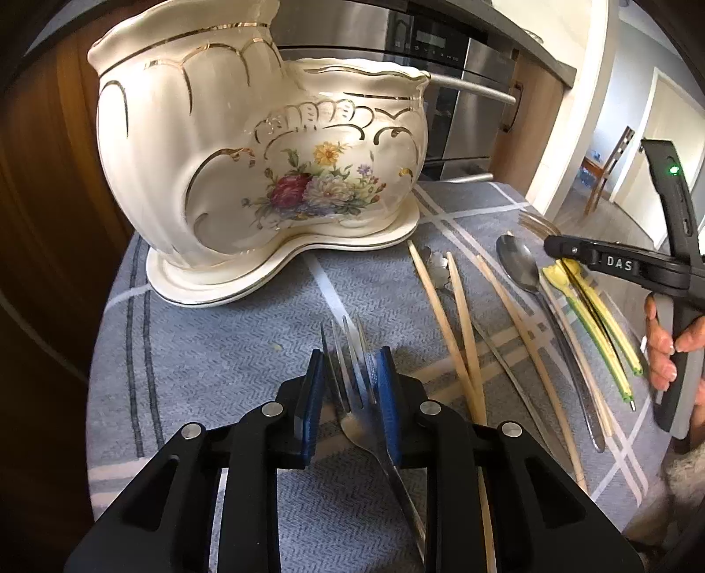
flowered holder pixel = [264, 162]
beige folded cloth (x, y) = Not in view
